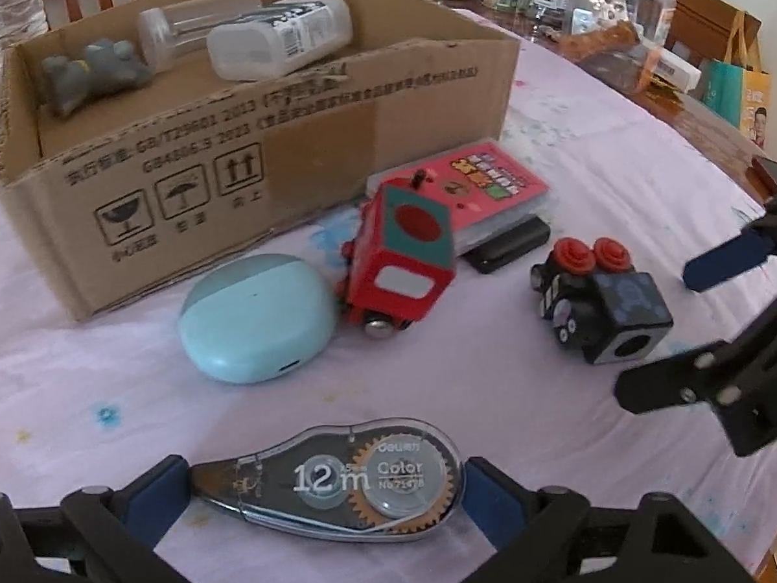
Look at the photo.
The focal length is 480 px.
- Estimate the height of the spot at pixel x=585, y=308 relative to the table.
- 21mm
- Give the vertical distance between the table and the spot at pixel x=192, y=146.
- 60mm
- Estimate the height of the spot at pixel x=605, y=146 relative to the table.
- 0mm
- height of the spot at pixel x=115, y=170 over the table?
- 63mm
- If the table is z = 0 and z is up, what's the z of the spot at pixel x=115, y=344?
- 0mm
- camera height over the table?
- 152mm
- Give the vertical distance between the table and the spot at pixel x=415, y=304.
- 28mm
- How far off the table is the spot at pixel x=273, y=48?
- 42mm
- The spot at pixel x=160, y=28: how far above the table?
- 49mm
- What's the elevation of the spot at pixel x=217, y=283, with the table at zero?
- 19mm
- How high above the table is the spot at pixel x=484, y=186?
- 19mm
